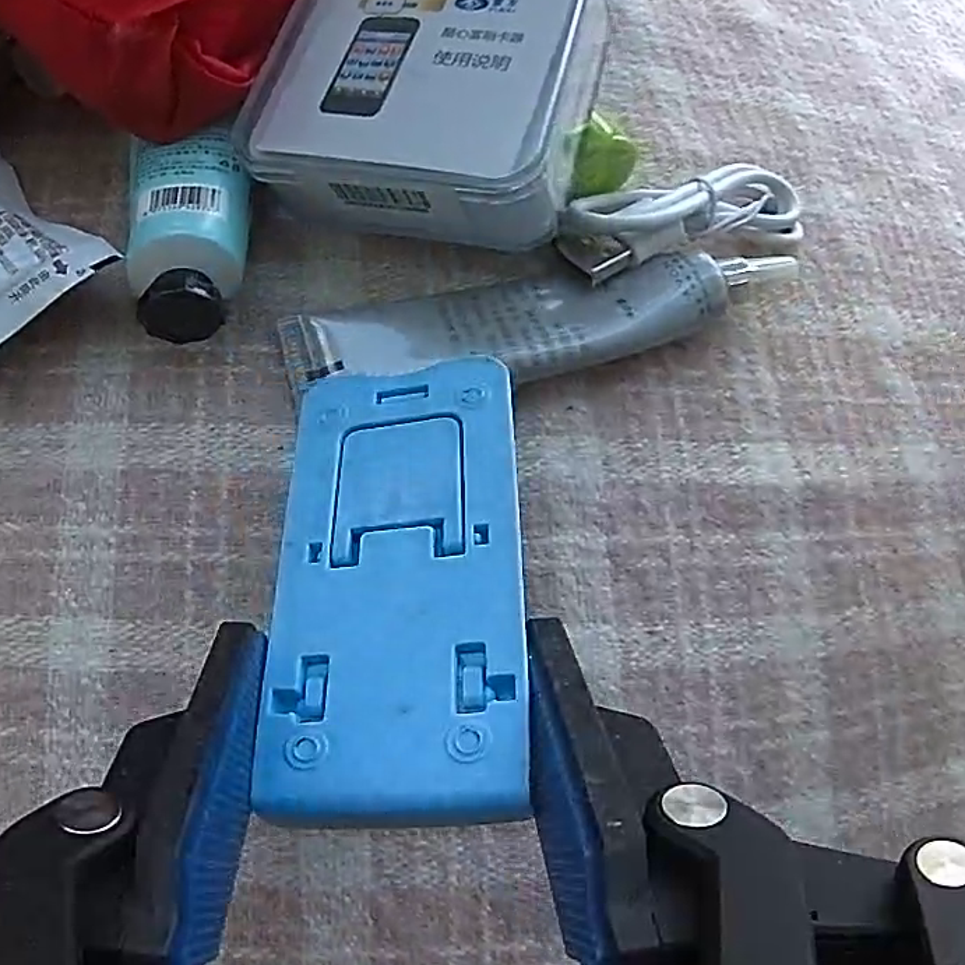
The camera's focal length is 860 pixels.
**To switch this shot from landscape to portrait, suppose you rotate it a quarter turn to the left, counterclockwise. Would the small bottle located at 185,189 then sit below or above the grey tube?**
below

**Which one, the small bottle located at 185,189 or the grey tube, is not the rightmost of the two?**
the small bottle

